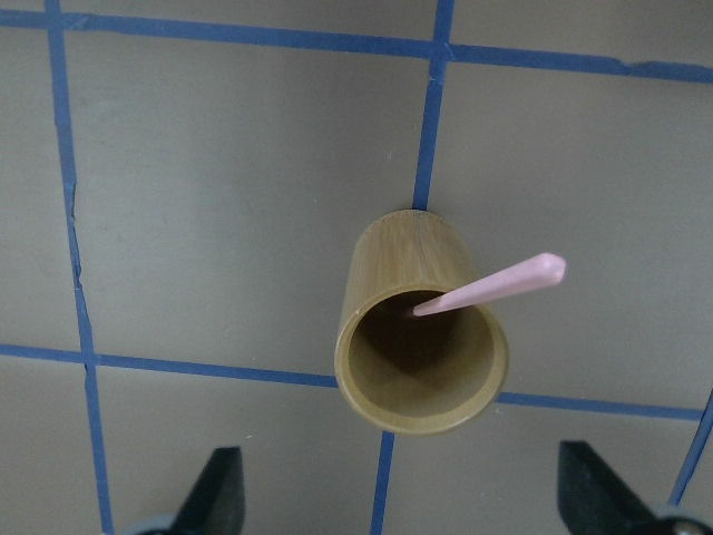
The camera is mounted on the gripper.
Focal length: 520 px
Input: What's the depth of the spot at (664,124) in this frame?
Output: It's roughly 32.1 centimeters from the lens.
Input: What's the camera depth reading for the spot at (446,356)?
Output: I'd say 30.1 centimeters.
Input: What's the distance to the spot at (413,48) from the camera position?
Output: Roughly 31.2 centimeters.
